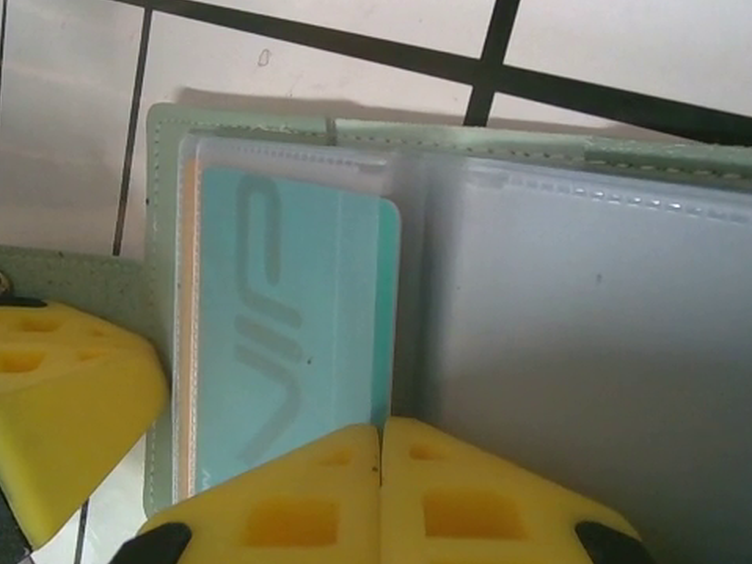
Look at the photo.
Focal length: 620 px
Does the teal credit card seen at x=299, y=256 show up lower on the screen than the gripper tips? no
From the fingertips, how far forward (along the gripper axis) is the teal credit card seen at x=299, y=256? 2.3 cm
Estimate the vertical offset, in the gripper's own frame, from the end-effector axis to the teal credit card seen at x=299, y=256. 2.1 cm up
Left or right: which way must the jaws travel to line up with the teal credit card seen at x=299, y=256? left
